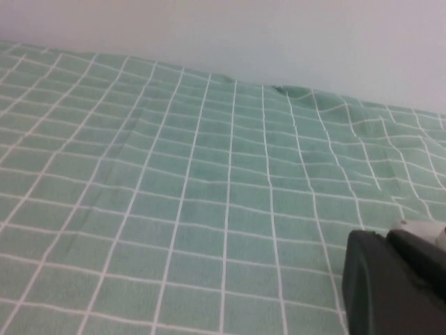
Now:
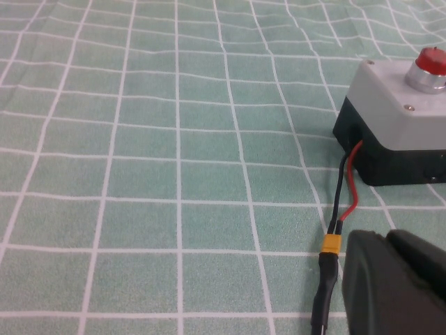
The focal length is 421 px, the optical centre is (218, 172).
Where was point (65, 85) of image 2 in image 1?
[131, 209]
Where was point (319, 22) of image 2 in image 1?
[359, 161]
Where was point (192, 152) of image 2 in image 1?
[236, 284]
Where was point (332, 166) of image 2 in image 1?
hidden
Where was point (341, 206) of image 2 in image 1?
out of view
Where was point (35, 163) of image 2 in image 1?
[100, 284]
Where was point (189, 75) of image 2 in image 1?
[238, 206]
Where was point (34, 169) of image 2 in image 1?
[99, 289]
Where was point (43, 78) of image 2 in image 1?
[114, 201]
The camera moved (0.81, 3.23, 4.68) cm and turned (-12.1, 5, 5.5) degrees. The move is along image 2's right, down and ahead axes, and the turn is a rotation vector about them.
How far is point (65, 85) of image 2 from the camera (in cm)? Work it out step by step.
In image 1: (131, 209)
Lens distortion: small
Corrected for the turn = (131, 209) rotated by (12.1, -5, -5.5) degrees = (91, 130)
Disparity in y = 130 − 85 = 45 px
Pixels from centre = 130 − 172 = -42 px
Depth = (focal length × move down − pixels from centre × move ahead) ÷ disparity = (421 × 3.23 − (-42) × 4.68) ÷ 45 = (1359.83 − (-196.56)) ÷ 45 = 1556.39 ÷ 45 = 34.6 cm
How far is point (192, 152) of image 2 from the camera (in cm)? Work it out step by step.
In image 1: (236, 284)
Lens distortion: small
Corrected for the turn = (236, 284) rotated by (12.1, -5, -5.5) degrees = (205, 192)
Disparity in y = 192 − 152 = 40 px
Pixels from centre = 192 − 172 = 20 px
Depth = (focal length × move down − pixels from centre × move ahead) ÷ disparity = (421 × 3.23 − 20 × 4.68) ÷ 40 = (1359.83 − 93.6) ÷ 40 = 1266.23 ÷ 40 = 31.7 cm
